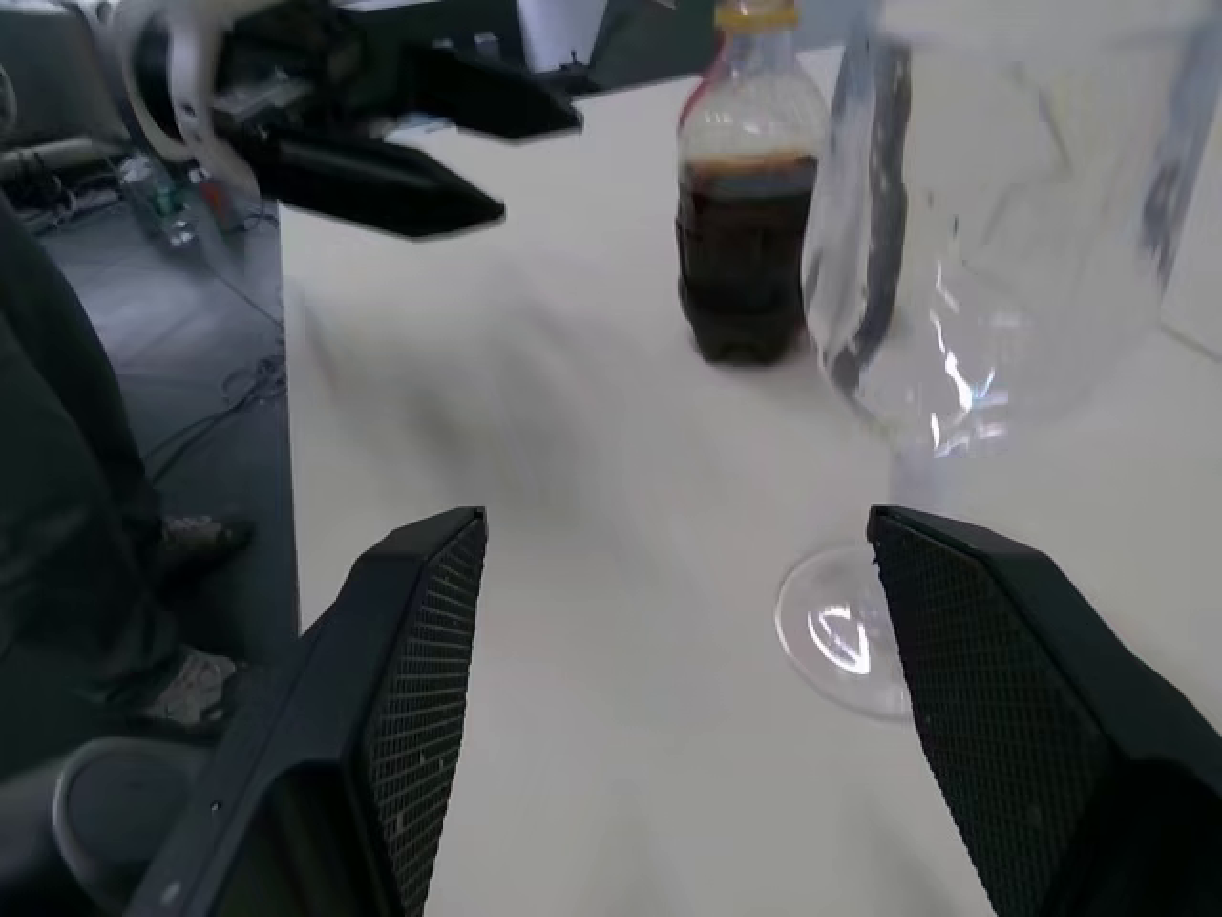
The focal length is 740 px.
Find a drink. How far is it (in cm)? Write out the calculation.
Position in the image: (745, 209)
Endpoints: (734, 362), (749, 158)
Apparent size = sqrt((749 - 734)^2 + (362 - 158)^2) = 205 px
Physical size: about 9.3 cm
Distance = focal length * physical size / apparent size = 740 * 9.3 / 205 = 33.6 cm
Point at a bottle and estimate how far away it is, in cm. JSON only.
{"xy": [753, 123], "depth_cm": 29.6}
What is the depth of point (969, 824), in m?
0.08
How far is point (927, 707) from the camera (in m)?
0.09
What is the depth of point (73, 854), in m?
0.34
